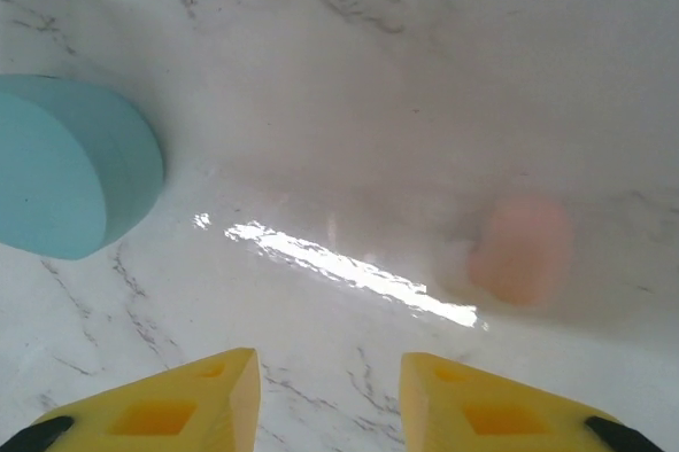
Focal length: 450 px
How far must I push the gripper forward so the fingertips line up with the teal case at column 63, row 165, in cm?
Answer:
It's 1.8cm.
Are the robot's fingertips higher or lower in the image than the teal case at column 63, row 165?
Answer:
In the image, the robot's fingertips appear lower than the teal case at column 63, row 165.
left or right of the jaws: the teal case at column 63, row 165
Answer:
Left for the teal case at column 63, row 165.
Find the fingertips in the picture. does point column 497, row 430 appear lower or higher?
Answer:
Point column 497, row 430 is lower in the picture.
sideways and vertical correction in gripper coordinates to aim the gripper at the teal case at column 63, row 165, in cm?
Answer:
It's 5.5cm to the left and 3.8cm up in the gripper's frame.
